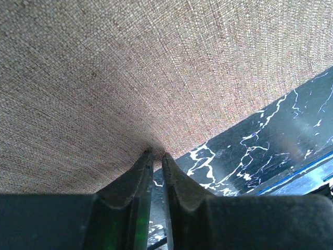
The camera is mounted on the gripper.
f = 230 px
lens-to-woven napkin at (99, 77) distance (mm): 90
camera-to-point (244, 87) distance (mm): 130
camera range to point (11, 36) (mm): 67
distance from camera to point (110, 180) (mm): 153
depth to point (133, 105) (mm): 108
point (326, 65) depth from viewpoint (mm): 149
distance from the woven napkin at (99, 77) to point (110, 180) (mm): 86
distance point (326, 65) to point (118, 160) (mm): 147
